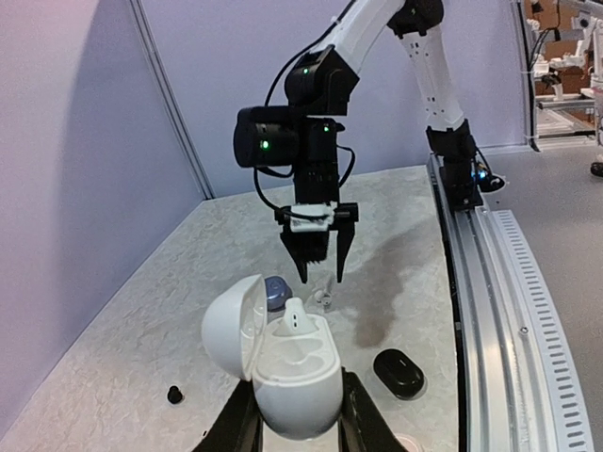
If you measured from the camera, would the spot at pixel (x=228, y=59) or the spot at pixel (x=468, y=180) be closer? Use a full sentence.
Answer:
Between the spot at pixel (x=228, y=59) and the spot at pixel (x=468, y=180), the one closer to the camera is the spot at pixel (x=468, y=180).
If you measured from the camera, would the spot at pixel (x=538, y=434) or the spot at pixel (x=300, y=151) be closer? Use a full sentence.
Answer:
Between the spot at pixel (x=538, y=434) and the spot at pixel (x=300, y=151), the one closer to the camera is the spot at pixel (x=538, y=434).
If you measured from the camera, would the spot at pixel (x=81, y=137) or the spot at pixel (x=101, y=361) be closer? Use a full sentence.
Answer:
Between the spot at pixel (x=81, y=137) and the spot at pixel (x=101, y=361), the one closer to the camera is the spot at pixel (x=101, y=361).
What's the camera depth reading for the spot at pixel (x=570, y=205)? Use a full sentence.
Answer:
By my estimate, the spot at pixel (x=570, y=205) is 45.1cm from the camera.
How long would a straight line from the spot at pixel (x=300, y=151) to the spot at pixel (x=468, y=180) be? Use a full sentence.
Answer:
The segment joining the spot at pixel (x=300, y=151) and the spot at pixel (x=468, y=180) has a length of 40.0cm.
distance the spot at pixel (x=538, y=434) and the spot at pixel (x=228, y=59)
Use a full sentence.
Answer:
The distance of the spot at pixel (x=538, y=434) from the spot at pixel (x=228, y=59) is about 101.8cm.
